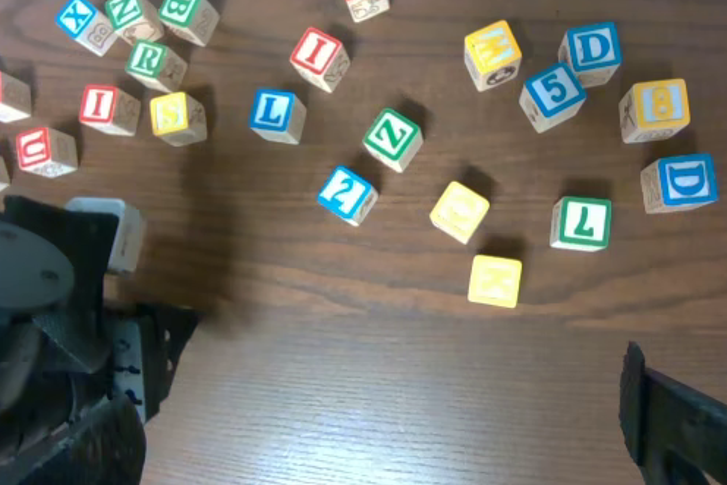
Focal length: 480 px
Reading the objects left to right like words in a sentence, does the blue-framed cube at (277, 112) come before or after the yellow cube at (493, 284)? before
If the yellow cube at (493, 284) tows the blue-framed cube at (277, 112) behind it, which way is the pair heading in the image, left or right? right
